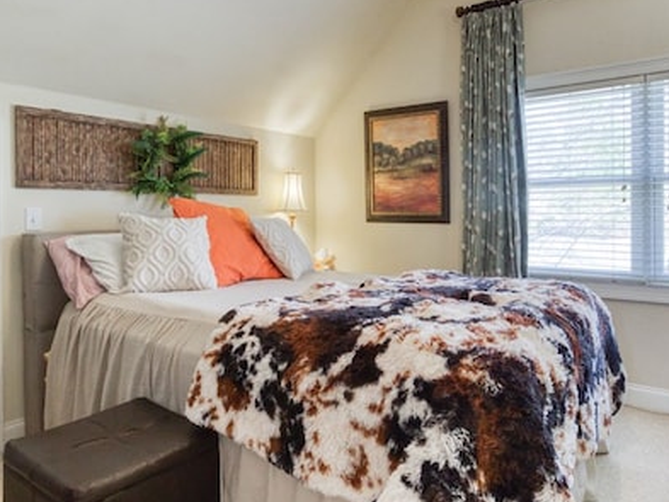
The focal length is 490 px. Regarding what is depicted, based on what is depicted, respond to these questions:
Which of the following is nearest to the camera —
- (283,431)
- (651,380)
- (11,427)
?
(283,431)

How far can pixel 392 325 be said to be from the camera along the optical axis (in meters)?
1.46

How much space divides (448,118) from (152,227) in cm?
232

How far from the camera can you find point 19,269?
257 centimetres

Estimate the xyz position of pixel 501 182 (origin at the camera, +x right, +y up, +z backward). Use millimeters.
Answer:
(1147, 476, -3340)

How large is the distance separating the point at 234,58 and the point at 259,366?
2406 mm

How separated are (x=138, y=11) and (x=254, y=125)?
4.63ft

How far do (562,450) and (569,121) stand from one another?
2.57m

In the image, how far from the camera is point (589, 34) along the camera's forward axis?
3.08 meters

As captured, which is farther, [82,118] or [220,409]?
[82,118]

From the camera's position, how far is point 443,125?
3689mm

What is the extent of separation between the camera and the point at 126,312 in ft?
7.12

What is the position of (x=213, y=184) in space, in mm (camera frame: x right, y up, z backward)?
(-886, 495, -3566)

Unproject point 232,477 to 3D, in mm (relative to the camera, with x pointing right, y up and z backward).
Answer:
(-340, -748, -1693)

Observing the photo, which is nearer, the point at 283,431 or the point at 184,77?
the point at 283,431

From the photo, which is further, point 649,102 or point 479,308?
point 649,102

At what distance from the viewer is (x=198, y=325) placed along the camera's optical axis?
6.30 ft

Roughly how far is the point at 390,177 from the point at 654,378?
2.25 metres

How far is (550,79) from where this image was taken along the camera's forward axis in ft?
10.6

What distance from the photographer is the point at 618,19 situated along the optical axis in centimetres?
298

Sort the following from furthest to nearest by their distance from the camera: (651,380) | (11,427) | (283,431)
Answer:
(651,380)
(11,427)
(283,431)

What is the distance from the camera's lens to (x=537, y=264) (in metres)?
3.44

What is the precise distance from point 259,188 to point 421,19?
1861 millimetres
